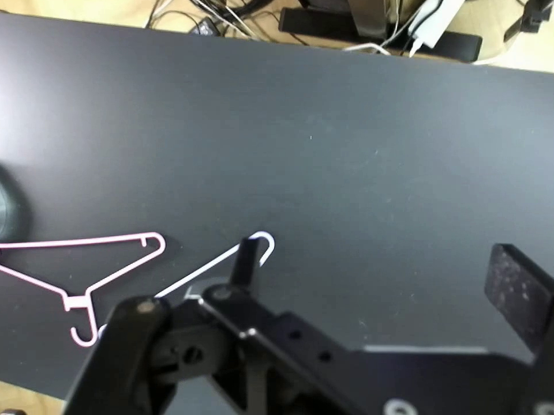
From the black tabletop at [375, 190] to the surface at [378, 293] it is 16.1 cm.
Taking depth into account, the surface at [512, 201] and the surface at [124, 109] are 60.6 cm apart.
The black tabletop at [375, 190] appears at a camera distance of 62.0 cm.
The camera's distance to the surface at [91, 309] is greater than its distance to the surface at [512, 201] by 20.8 cm.
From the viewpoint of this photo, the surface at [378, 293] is 64.5 cm away.
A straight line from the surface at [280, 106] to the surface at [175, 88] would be 17.1 cm long.
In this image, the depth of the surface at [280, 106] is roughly 63.4 cm.
